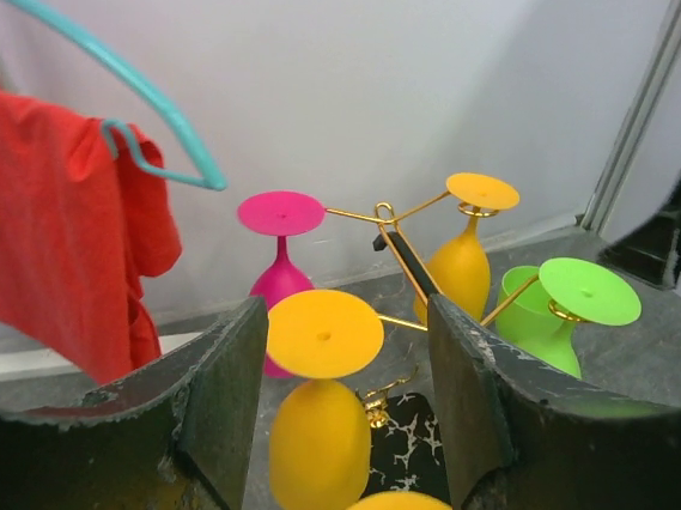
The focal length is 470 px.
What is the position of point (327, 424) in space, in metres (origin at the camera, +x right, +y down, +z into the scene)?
(-0.009, 0.117, 0.324)

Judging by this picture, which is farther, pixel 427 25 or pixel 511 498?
pixel 427 25

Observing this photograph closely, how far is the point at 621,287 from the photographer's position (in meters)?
0.354

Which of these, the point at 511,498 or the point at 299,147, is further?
the point at 299,147

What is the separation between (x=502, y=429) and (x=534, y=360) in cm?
2.4

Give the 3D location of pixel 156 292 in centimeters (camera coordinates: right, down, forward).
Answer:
(-25.9, 5.3, 66.3)

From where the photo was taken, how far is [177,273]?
0.654 meters

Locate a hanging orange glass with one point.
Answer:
(320, 401)

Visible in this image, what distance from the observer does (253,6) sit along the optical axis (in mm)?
486

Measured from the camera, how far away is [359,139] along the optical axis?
0.624 meters

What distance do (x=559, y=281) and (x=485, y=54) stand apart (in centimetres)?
39.7

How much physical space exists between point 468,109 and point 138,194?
0.500m

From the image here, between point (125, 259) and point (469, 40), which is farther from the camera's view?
point (469, 40)

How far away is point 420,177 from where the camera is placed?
0.703m

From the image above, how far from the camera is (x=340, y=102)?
58.2cm

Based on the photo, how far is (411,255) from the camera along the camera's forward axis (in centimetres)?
38.3

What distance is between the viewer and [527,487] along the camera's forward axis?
0.066 m

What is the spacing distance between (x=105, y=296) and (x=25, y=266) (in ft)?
0.289
